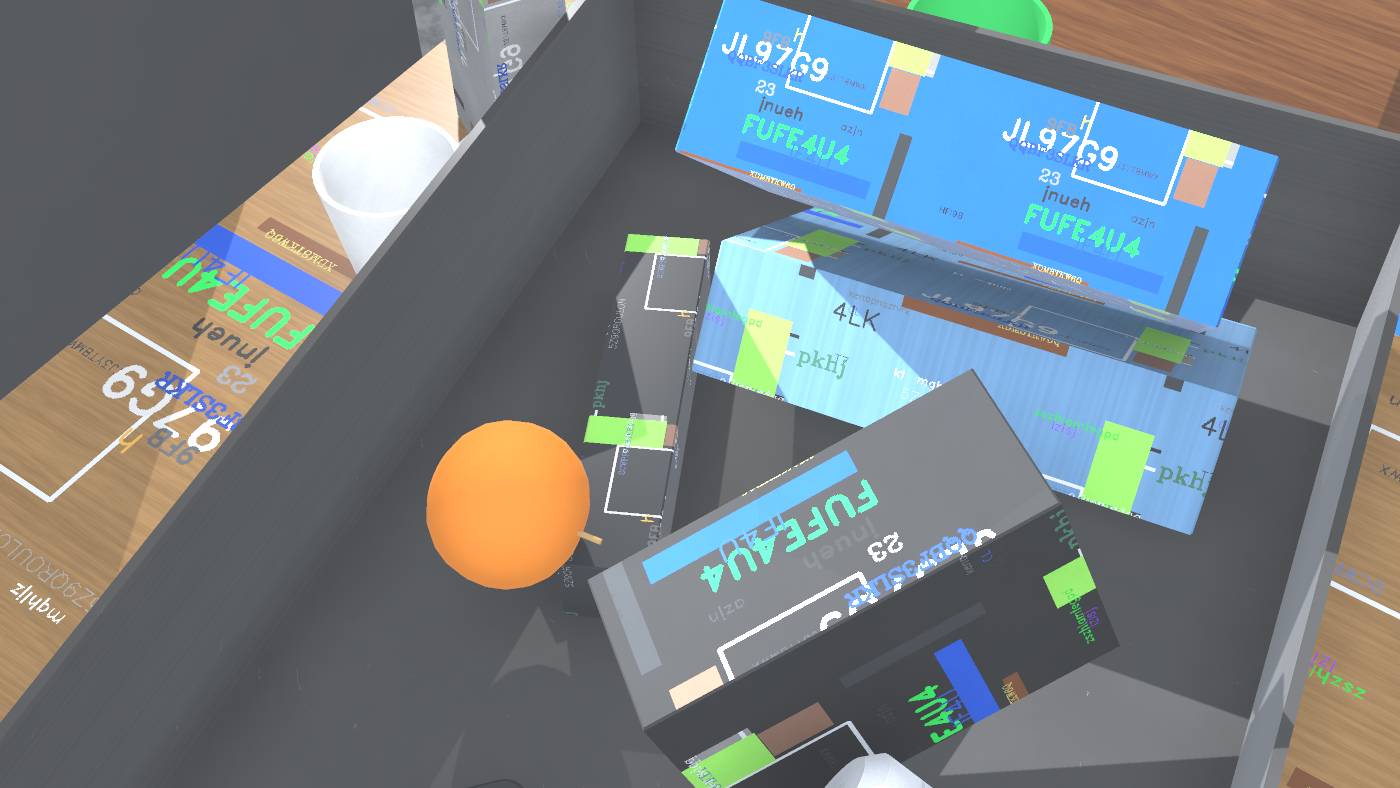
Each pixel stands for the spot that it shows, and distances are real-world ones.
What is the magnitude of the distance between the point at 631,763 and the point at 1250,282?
0.396m

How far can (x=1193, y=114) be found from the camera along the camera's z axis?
2.592 ft

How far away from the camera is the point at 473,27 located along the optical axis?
84.2 cm

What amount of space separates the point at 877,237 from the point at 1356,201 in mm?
222

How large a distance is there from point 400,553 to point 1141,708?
0.327 metres

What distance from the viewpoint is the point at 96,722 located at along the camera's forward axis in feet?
2.056

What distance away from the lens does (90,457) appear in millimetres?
806

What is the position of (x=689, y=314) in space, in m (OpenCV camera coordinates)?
(-0.005, -0.037, 0.801)

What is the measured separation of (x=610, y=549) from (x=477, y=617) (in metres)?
0.072

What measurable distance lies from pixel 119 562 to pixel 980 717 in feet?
1.289

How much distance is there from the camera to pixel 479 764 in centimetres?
69.6

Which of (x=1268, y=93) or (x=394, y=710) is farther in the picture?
(x=1268, y=93)

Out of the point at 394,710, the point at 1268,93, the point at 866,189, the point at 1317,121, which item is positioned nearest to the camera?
the point at 866,189

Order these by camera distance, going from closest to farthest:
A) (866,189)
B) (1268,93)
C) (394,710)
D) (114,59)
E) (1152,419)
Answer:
(866,189) < (1152,419) < (394,710) < (114,59) < (1268,93)

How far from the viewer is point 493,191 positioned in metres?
0.800

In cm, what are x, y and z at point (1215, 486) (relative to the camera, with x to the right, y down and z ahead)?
(23.5, 4.2, 77.9)

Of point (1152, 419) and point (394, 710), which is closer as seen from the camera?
point (1152, 419)

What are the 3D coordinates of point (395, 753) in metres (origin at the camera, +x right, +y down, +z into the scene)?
(-0.125, 0.147, 0.700)

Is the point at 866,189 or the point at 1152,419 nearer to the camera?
the point at 866,189

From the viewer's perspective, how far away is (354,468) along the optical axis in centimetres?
75.6

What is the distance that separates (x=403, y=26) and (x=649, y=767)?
757 mm

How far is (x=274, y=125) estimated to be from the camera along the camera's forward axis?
3.972 feet

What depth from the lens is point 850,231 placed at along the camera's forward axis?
2.553 ft
